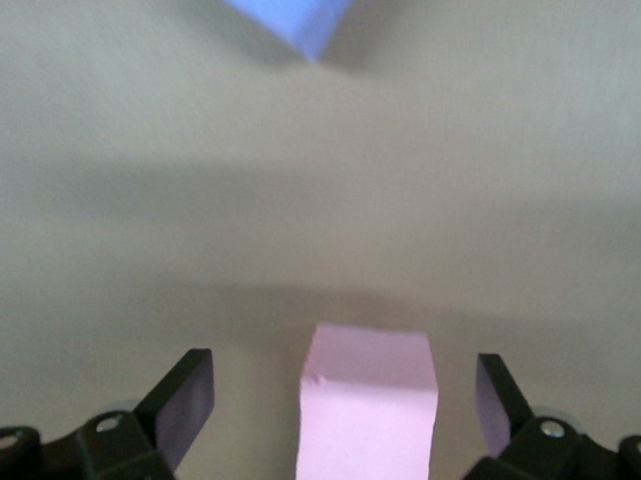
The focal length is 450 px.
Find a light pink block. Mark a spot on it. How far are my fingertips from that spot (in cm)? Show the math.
Where the fingertips would meet: pixel (345, 376), depth ≈ 16.4 cm
Light pink block: pixel (368, 399), depth ≈ 20.0 cm
Ahead = object depth - fingertip depth = 20.0 - 16.4 = 3.6 cm
Right of the fingertips ≈ 0.8 cm
Down from the fingertips ≈ 2.4 cm
Distance = √(ahead² + right² + down²) = √(3.6² + 0.8² + 2.4²) = 4.4 cm
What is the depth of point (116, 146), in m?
0.243
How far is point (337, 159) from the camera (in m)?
0.240
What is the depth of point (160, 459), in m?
0.086
